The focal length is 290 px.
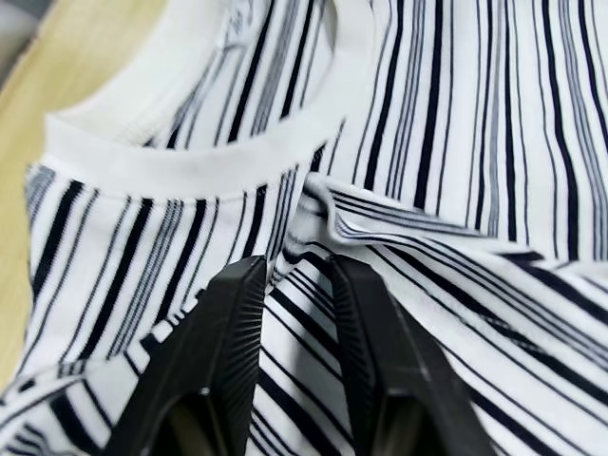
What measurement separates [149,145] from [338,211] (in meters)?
0.079

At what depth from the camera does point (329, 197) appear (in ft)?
0.330

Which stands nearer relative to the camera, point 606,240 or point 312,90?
point 606,240

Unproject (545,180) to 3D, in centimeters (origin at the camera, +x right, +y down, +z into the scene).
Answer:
(8.3, -2.2, 9.9)

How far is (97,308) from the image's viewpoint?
3.84 inches

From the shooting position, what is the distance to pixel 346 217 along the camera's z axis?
9.8 cm

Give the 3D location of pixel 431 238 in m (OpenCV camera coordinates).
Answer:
(0.040, -0.002, 0.091)

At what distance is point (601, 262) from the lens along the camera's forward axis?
3.31 inches

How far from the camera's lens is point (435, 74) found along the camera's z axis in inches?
4.52

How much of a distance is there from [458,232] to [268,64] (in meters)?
0.100

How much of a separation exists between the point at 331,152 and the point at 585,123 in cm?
9.6

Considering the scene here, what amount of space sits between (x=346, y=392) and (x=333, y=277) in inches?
1.28

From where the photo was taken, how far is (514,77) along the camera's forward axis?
11.4 centimetres

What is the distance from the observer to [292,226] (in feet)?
0.330

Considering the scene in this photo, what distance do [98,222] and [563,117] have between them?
176mm

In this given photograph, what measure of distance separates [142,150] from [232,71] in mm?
49

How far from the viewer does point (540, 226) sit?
0.300 ft

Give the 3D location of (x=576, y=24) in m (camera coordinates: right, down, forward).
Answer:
(0.120, -0.097, 0.121)

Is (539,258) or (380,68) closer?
(539,258)

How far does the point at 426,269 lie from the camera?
8.8cm

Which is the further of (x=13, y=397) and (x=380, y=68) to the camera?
(x=380, y=68)
